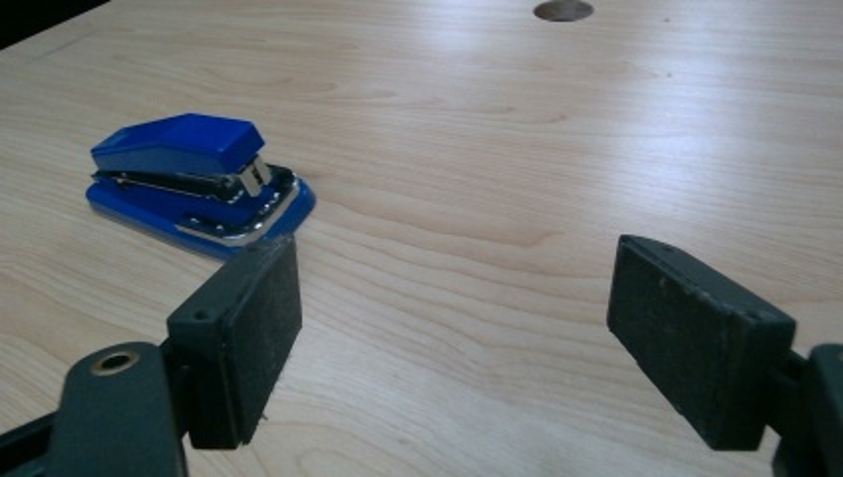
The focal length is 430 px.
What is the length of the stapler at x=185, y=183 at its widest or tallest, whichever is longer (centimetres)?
approximately 11.8 cm

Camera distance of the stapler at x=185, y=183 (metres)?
approximately 0.214 m

